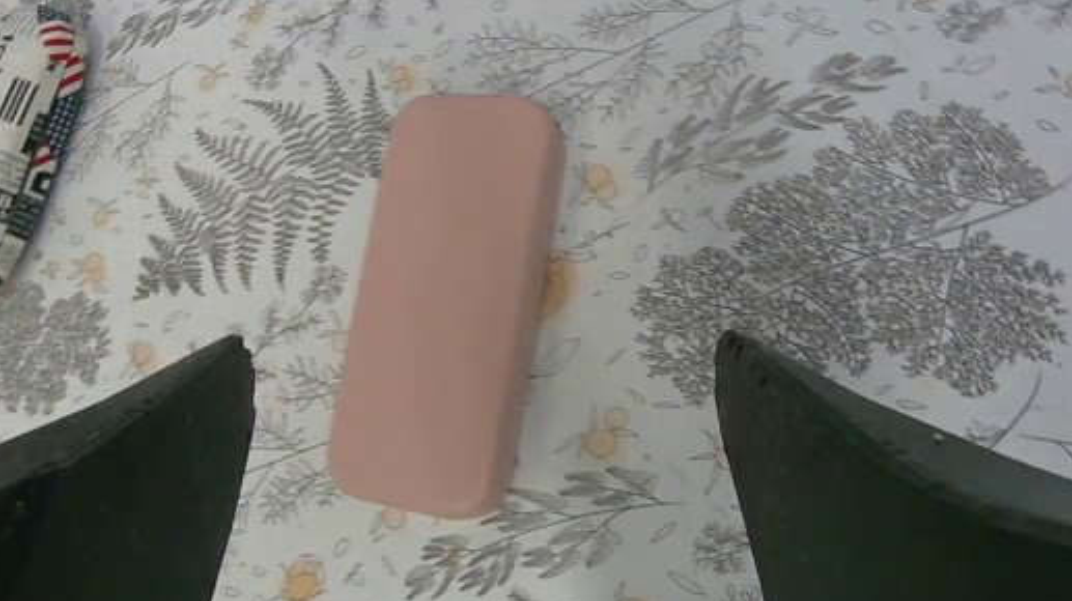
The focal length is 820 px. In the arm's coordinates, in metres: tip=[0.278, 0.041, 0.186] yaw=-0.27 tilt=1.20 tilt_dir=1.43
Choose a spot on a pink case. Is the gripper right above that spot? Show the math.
Pink case: at (442, 338)
Where the gripper would land: (638, 436)
Offset right in the image ≈ -0.066 m
Offset up in the image ≈ 0.036 m
Image right, in the arm's axes = (cos(yaw), sin(yaw)) = (cos(-0.27), sin(-0.27)) = (0.964, -0.267)
Image up, in the arm's axes = (-sin(yaw), cos(yaw)) = (0.267, 0.964)
Move = offset right · image right + offset up · image up = -0.066 · (0.964, -0.267) + 0.036 · (0.267, 0.964) = (-0.054, 0.052) m
Target = tip + move = (0.278, 0.041) + (-0.054, 0.052) = (0.224, 0.093) m
Length of the move = √((-0.054)² + 0.052²) = 0.075 m
Lined up (within 0.02 m)? 0.075 ≥ 0.02, so no
